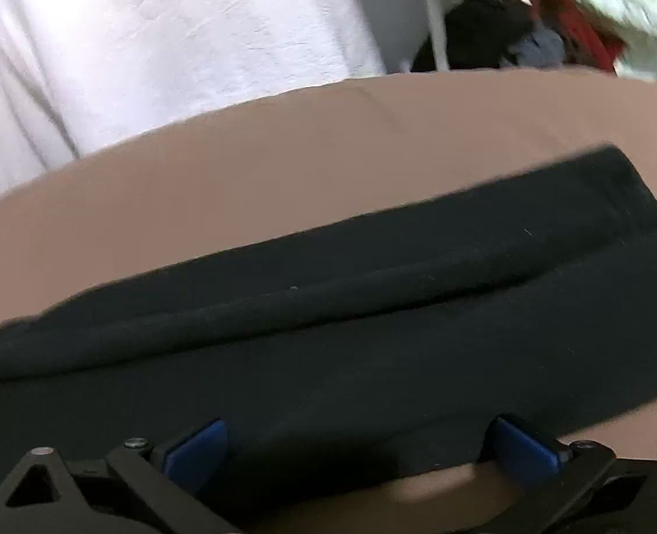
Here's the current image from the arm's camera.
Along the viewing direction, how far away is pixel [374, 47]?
It's 0.711 m away.
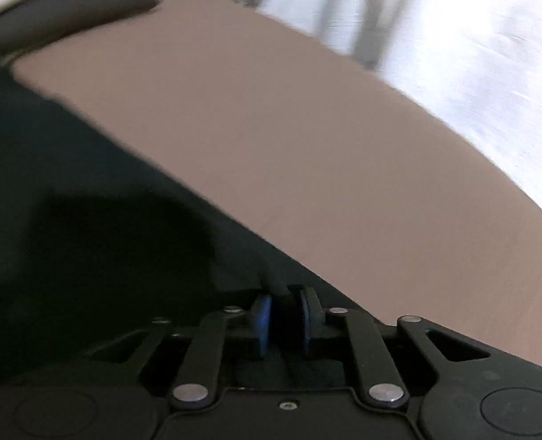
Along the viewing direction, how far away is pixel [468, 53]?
It's 0.420 m away.
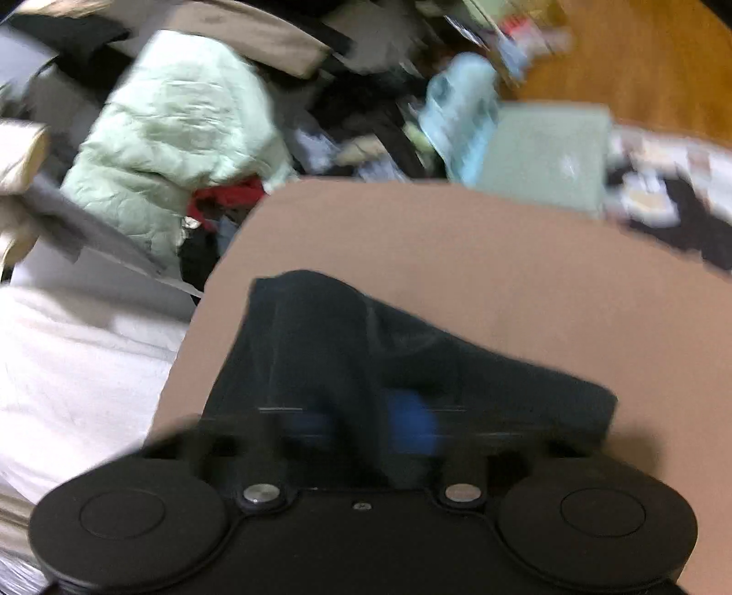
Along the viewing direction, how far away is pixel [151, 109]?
It's 0.532 m away.
